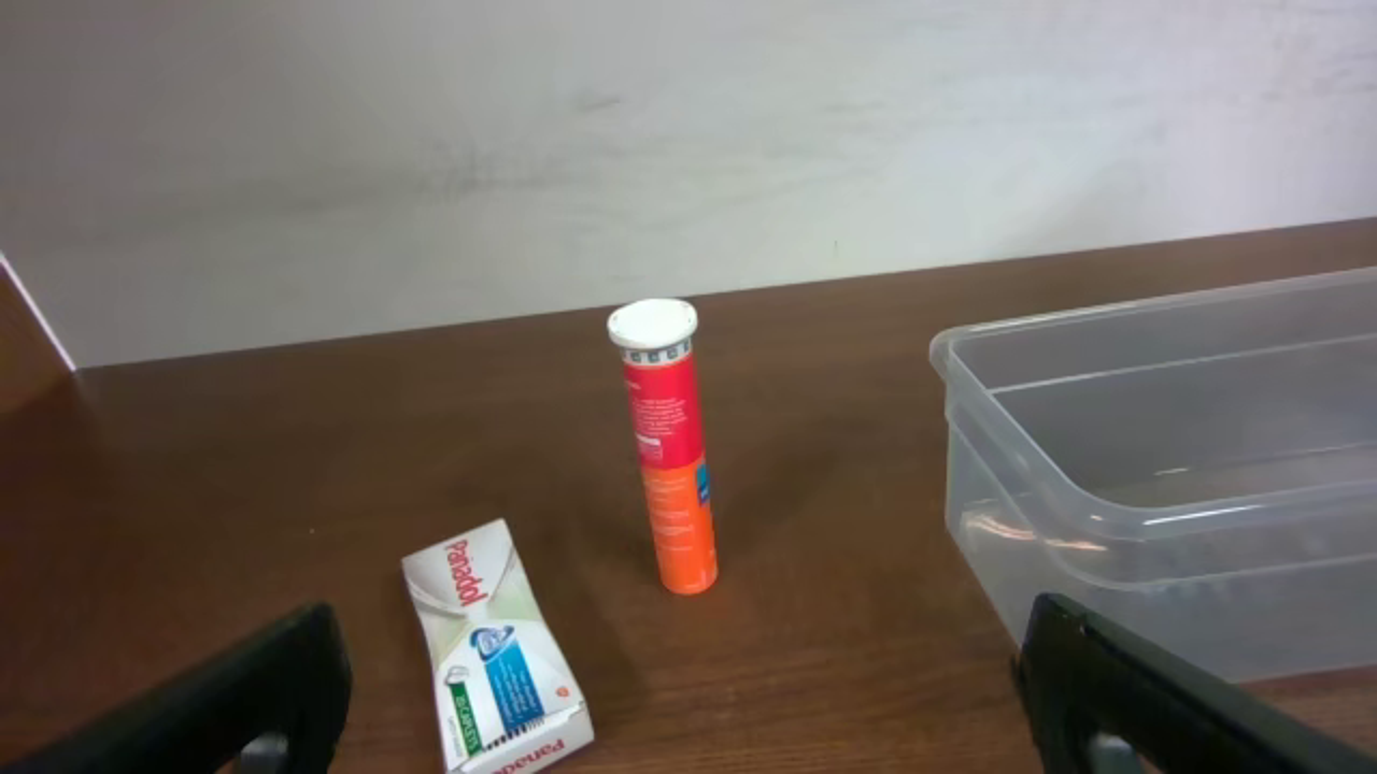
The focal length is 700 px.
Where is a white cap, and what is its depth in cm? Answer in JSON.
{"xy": [652, 323], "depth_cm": 26.7}
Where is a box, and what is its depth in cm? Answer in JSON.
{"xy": [508, 697], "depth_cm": 25.0}
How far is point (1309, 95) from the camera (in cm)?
56.9
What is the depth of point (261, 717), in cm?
7.7
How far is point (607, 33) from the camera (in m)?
0.531
